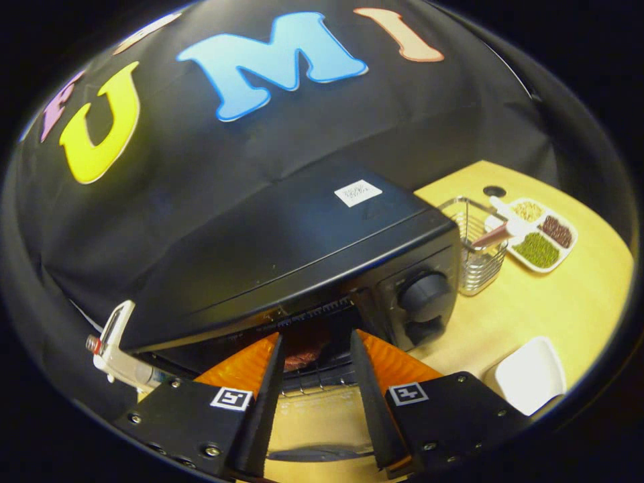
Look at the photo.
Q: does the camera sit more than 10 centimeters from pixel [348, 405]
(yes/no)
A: yes
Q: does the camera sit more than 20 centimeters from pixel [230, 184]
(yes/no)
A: yes
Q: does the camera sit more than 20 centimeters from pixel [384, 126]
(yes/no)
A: yes
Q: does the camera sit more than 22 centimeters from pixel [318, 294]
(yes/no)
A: no
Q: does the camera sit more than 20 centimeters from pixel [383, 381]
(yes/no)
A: no
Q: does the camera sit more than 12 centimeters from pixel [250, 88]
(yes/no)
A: yes
